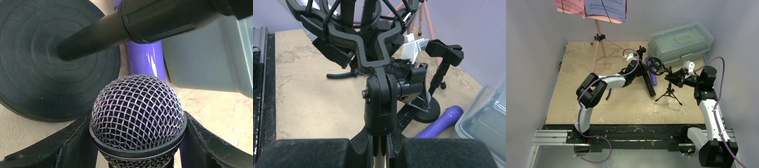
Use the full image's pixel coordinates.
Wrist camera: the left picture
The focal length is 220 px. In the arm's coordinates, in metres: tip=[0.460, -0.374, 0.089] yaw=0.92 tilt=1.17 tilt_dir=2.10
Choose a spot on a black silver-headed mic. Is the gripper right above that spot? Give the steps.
Black silver-headed mic: pixel (137, 116)
Going straight down, the gripper lands at: (140, 114)
Error right in the image ~ -0.032 m
Error up in the image ~ -0.001 m
Image right, in the arm's axes = (cos(yaw), sin(yaw)) = (cos(0.92), sin(0.92)) = (0.606, 0.796)
Image up, in the arm's axes = (-sin(yaw), cos(yaw)) = (-0.796, 0.606)
Move = error right * image right + error up * image up = -0.032 * (0.606, 0.796) + (-0.001) * (-0.796, 0.606) = (-0.019, -0.026) m
New position = tip + move = (0.460, -0.374) + (-0.019, -0.026) = (0.441, -0.400) m
Length of the move = sqrt((-0.019)**2 + (-0.026)**2) = 0.032 m
Lined up (within 0.02 m)? 0.032 >= 0.02, so no
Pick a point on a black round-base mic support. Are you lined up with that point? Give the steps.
Black round-base mic support: pixel (47, 51)
Going straight down, the gripper lands at: (140, 114)
Error right in the image ~ -0.049 m
Error up in the image ~ 0.044 m
Image right, in the arm's axes = (cos(yaw), sin(yaw)) = (cos(0.92), sin(0.92)) = (0.606, 0.796)
Image up, in the arm's axes = (-sin(yaw), cos(yaw)) = (-0.796, 0.606)
Move = error right * image right + error up * image up = -0.049 * (0.606, 0.796) + 0.044 * (-0.796, 0.606) = (-0.065, -0.012) m
New position = tip + move = (0.460, -0.374) + (-0.065, -0.012) = (0.395, -0.386) m
Length of the move = sqrt((-0.065)**2 + (-0.012)**2) = 0.066 m
Lined up (within 0.02 m)? 0.066 >= 0.02, so no
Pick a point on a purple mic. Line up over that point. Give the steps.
Purple mic: pixel (145, 58)
Going straight down, the gripper lands at: (140, 114)
Error right in the image ~ 0.033 m
Error up in the image ~ 0.052 m
Image right, in the arm's axes = (cos(yaw), sin(yaw)) = (cos(0.92), sin(0.92)) = (0.606, 0.796)
Image up, in the arm's axes = (-sin(yaw), cos(yaw)) = (-0.796, 0.606)
Move = error right * image right + error up * image up = 0.033 * (0.606, 0.796) + 0.052 * (-0.796, 0.606) = (-0.021, 0.058) m
New position = tip + move = (0.460, -0.374) + (-0.021, 0.058) = (0.439, -0.316) m
Length of the move = sqrt((-0.021)**2 + 0.058**2) = 0.062 m
Lined up already (within 0.02 m)? 0.062 >= 0.02, so no
